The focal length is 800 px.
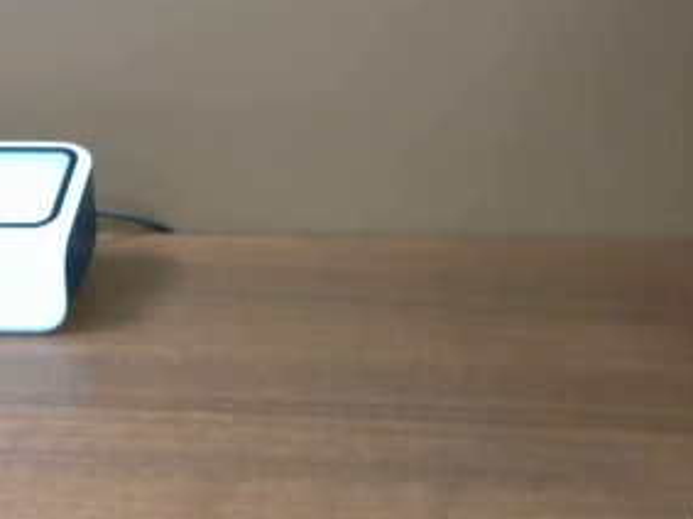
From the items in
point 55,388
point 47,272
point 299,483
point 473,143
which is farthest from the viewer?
point 473,143

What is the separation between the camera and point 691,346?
0.506m

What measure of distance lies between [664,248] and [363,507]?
38.7 centimetres

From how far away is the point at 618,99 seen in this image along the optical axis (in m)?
0.610

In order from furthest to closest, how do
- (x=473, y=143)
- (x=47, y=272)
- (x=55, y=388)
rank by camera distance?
(x=473, y=143) → (x=47, y=272) → (x=55, y=388)

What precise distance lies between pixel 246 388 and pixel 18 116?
304 millimetres

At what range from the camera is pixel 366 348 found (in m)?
0.487

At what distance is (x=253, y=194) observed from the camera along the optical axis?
62.9 centimetres

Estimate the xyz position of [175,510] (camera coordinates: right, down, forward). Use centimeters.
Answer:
(-7.8, 11.3, 35.5)

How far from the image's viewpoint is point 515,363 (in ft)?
1.572

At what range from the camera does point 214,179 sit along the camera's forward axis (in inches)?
24.48

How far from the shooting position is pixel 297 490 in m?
0.370

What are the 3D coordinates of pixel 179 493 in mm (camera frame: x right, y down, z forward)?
(-77, 108, 365)

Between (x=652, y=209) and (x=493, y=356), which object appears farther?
(x=652, y=209)

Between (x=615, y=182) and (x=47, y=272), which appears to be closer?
(x=47, y=272)

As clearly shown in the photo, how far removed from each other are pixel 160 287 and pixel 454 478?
0.858 ft

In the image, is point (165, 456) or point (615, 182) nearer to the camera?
point (165, 456)

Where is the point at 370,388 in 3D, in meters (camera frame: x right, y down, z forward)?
(0.013, 0.072, 0.448)

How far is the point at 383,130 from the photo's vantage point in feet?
2.004

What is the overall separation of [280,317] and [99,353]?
0.384 feet

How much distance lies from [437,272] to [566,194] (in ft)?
0.449

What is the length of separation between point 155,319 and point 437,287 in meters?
0.197

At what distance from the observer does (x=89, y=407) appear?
420 mm
